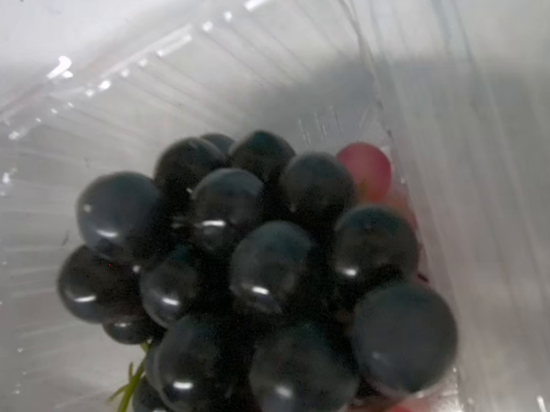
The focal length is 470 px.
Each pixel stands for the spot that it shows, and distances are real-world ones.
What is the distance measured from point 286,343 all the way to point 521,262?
79mm

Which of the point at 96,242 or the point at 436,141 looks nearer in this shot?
the point at 96,242

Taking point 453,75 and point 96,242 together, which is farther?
point 453,75

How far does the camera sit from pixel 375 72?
0.494ft

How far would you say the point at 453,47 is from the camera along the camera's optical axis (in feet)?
0.454

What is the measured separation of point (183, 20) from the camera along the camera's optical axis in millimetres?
189

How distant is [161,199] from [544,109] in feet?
0.350

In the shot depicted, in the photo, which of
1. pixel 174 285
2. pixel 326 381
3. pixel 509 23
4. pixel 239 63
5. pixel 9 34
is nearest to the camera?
pixel 326 381

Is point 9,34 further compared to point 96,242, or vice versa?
point 9,34

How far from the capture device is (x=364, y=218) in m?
0.093

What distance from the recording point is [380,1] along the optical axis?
5.94 inches

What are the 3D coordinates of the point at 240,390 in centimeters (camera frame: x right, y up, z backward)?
(-0.7, -3.7, -10.1)

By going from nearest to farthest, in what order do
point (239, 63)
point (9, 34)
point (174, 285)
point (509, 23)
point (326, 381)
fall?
1. point (326, 381)
2. point (174, 285)
3. point (509, 23)
4. point (239, 63)
5. point (9, 34)

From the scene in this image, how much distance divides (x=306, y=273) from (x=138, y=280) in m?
0.049

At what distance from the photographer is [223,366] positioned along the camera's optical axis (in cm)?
9.9

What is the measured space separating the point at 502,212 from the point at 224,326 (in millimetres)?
85

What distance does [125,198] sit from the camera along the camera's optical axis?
0.117 m

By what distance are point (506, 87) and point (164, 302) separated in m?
0.108

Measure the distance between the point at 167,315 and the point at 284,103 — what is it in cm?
8.4

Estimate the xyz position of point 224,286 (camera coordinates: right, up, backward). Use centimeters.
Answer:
(-1.1, -1.7, -11.0)

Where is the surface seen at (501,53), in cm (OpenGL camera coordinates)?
(6.7, 4.2, -13.1)

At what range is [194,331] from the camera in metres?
0.102

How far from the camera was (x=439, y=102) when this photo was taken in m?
0.140
